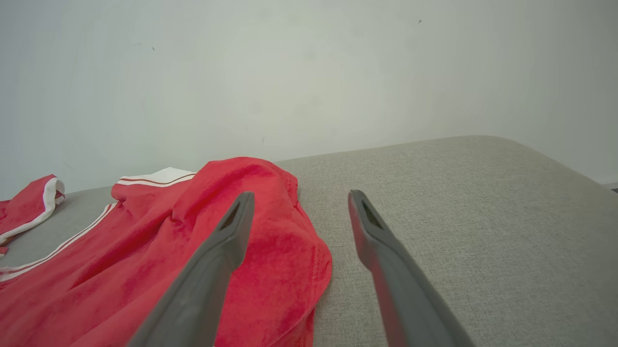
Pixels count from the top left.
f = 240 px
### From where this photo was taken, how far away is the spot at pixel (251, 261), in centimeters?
The camera is 18.6 centimeters from the spot at pixel (251, 261).

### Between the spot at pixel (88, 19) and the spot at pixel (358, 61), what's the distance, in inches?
roughly 23.1 inches

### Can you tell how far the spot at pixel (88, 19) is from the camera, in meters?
Its depth is about 0.475 meters.

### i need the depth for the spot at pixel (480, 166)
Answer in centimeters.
Looks like 31.9 centimeters.

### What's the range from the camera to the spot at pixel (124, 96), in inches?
That's 21.6 inches.

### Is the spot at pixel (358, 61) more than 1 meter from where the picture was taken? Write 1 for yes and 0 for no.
0

